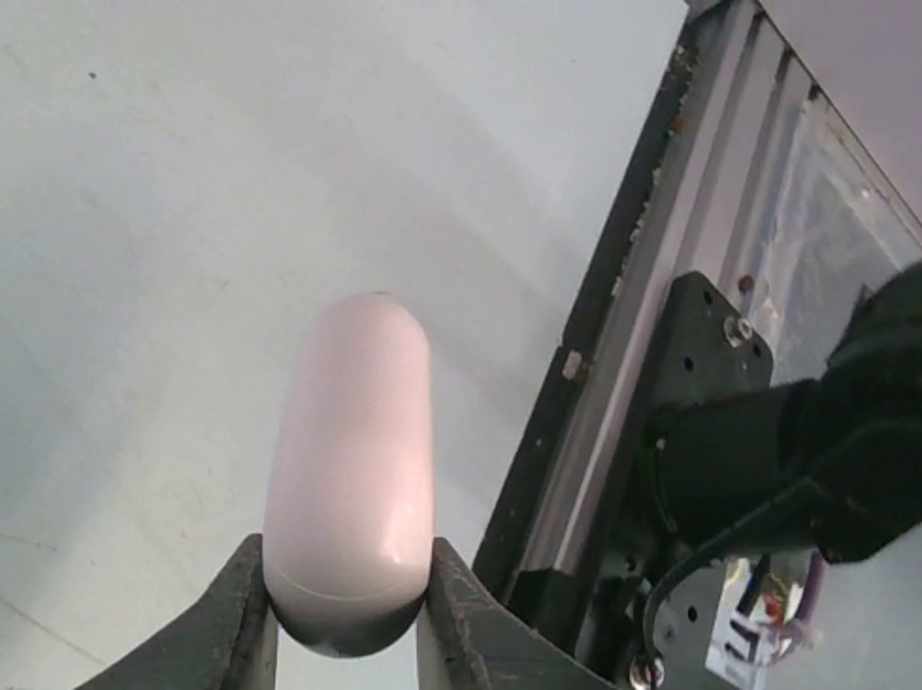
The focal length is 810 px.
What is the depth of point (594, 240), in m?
0.354
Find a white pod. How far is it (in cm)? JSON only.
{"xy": [347, 526], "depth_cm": 11.1}
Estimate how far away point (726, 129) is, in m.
0.428
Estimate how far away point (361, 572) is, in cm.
10.9
